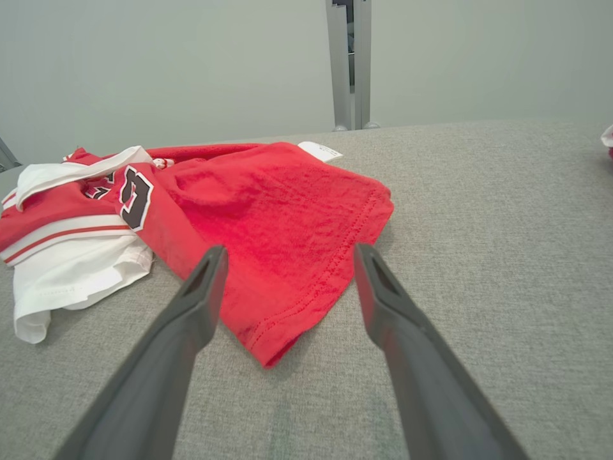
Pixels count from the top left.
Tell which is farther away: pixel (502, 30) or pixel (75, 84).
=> pixel (75, 84)
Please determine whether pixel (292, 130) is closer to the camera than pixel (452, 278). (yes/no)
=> no
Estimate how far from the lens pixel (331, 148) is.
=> 36.5 centimetres
